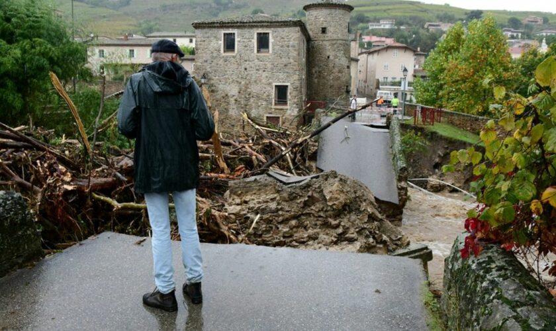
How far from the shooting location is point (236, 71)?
3572 cm

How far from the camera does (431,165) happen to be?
80.8 ft

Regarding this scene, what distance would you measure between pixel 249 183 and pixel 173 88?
3278 mm

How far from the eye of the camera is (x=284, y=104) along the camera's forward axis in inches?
1409

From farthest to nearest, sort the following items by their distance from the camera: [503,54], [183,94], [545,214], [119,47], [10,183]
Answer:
[119,47] > [503,54] > [10,183] > [183,94] > [545,214]

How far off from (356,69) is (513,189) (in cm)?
6604

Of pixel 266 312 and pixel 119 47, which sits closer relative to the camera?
pixel 266 312

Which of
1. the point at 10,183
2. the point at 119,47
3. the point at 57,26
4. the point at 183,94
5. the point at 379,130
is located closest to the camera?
the point at 183,94

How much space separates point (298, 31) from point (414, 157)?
14345 millimetres

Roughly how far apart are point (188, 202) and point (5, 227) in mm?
1631

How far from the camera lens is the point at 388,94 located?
64688 millimetres

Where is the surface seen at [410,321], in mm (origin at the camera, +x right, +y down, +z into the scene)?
(951, 1117, 3283)

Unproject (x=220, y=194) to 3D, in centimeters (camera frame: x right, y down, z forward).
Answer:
(-89, 44, 701)

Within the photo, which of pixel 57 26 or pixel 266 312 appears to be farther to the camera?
pixel 57 26

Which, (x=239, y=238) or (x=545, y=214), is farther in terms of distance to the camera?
(x=239, y=238)

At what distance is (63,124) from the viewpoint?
23.8 meters

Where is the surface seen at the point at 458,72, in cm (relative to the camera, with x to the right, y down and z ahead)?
(1411, -728, 3584)

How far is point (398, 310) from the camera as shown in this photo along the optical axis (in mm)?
3438

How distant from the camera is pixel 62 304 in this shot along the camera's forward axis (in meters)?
3.52

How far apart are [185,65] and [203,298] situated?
60504 millimetres

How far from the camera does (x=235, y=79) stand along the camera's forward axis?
35.9 m

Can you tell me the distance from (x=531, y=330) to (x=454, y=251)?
1082 mm

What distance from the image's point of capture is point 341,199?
5.88 m
